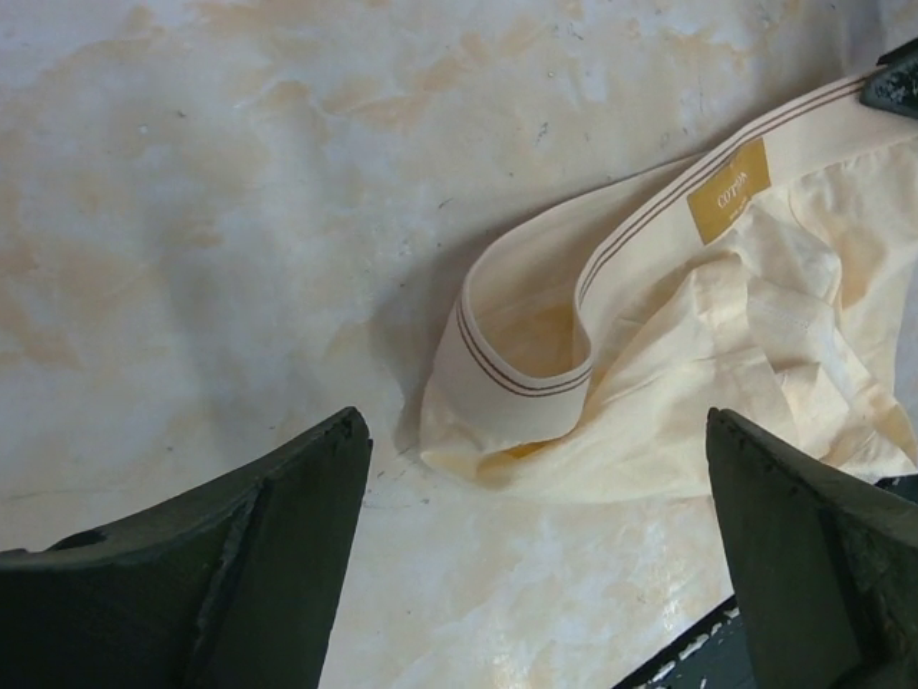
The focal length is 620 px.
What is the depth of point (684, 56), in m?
0.254
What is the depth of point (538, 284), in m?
0.218
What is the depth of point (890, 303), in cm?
31.6
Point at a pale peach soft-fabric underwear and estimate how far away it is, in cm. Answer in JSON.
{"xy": [697, 290], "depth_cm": 25.3}
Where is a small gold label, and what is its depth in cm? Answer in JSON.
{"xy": [717, 201], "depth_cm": 25.9}
